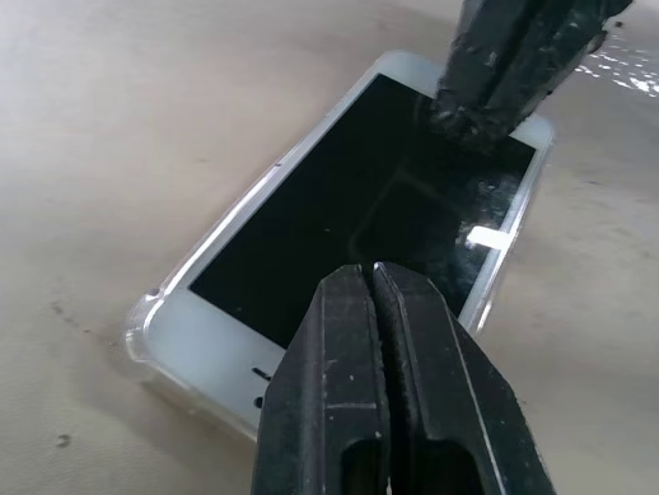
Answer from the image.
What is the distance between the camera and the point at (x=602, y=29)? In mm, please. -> 121 mm
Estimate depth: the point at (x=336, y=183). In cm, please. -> 12.9 cm
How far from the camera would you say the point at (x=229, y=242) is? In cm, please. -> 11.3 cm
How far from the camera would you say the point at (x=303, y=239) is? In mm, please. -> 117 mm
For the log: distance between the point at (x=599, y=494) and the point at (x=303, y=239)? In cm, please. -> 8.3 cm
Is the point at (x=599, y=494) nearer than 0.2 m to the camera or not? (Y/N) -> Y
